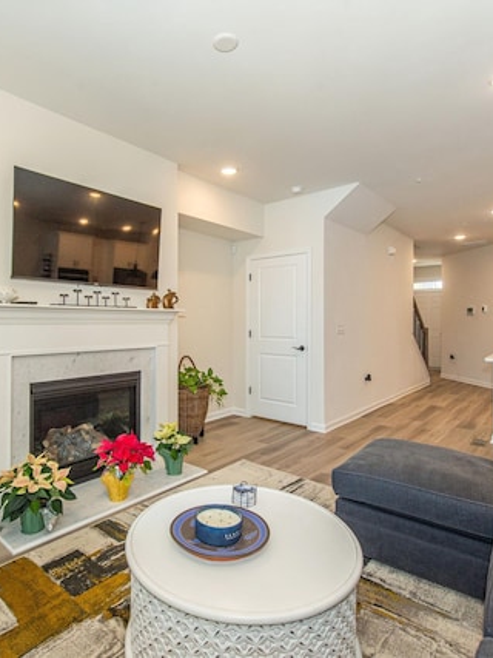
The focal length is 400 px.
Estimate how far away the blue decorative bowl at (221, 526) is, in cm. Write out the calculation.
Edges: (194, 525), (243, 525)
Physical span: about 18.3 cm
Apparent span = 243 - 194 = 49 px
Distance from the camera = focal length * physical span / apparent span = 400 * 18.3 / 49 = 149.4 cm
